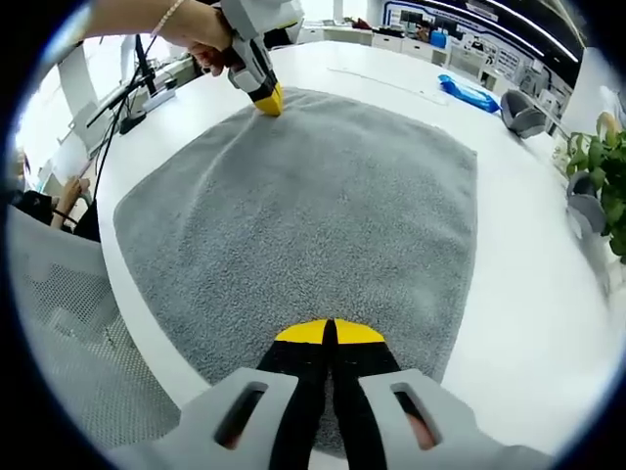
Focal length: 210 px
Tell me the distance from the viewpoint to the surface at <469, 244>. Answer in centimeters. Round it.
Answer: Roughly 15 centimeters.
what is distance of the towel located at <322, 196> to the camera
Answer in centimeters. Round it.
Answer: Estimated at 17 centimeters.
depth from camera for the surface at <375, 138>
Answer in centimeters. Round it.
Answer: The camera is 22 centimeters from the surface at <375, 138>.
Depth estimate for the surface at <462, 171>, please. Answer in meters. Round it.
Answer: Roughly 0.20 meters from the viewpoint.
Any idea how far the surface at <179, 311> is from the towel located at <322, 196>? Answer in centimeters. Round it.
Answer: Straight line: 15 centimeters.
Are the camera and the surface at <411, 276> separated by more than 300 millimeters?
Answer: nope
